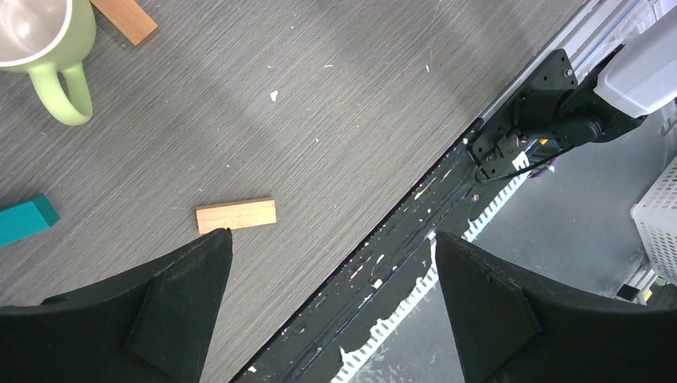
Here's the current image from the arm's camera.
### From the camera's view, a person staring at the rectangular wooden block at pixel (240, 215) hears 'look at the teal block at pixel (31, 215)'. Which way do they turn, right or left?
Left

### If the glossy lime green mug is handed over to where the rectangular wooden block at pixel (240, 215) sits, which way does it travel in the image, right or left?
Right

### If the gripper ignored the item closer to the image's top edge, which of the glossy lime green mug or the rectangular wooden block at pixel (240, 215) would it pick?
The rectangular wooden block

